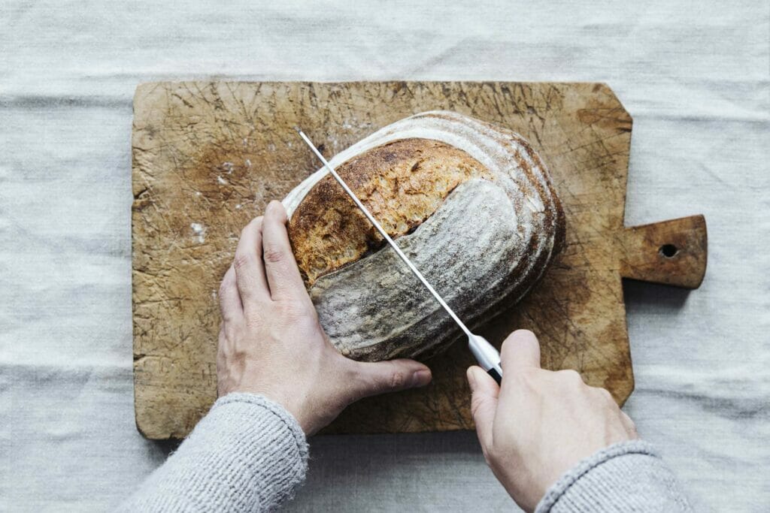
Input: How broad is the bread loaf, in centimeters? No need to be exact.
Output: Around 19 cm across.
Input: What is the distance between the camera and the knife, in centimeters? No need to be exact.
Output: Maybe 73 cm.
